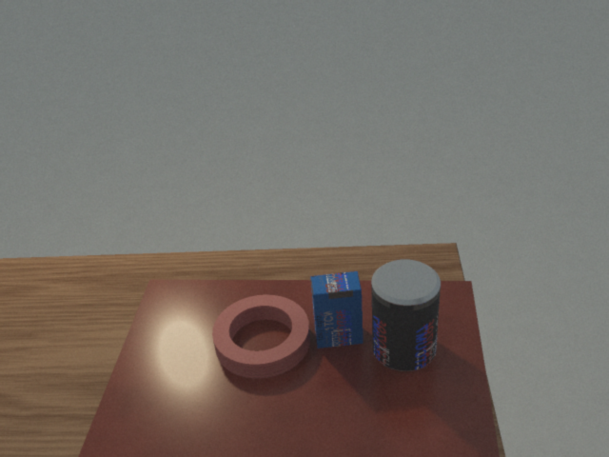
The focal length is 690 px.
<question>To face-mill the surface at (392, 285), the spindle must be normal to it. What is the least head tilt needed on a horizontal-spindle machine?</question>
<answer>90°</answer>
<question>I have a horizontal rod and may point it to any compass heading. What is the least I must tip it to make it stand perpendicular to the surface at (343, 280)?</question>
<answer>90°</answer>
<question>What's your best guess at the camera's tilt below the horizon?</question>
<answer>37°</answer>
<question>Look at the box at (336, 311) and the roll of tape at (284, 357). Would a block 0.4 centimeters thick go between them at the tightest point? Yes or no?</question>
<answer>Yes</answer>
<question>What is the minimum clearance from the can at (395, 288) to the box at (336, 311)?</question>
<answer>1.2 centimeters</answer>
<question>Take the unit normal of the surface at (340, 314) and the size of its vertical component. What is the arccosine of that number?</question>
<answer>90°</answer>
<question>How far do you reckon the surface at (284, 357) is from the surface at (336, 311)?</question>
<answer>7.9 centimeters</answer>
